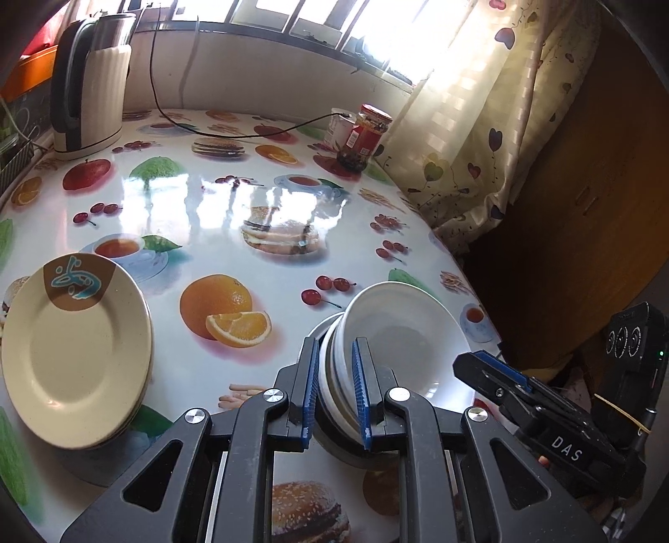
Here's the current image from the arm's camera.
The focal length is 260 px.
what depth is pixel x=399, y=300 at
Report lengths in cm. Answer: About 16.0 centimetres.
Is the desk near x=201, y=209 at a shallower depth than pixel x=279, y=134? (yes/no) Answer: Yes
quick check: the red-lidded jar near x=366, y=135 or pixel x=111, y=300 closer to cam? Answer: Pixel x=111, y=300 sits closer.
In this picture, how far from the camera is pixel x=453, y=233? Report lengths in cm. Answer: It's roughly 63.1 centimetres from the lens.
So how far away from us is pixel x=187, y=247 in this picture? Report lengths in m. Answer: I'd say 0.223 metres.
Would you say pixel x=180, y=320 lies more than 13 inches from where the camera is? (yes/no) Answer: No
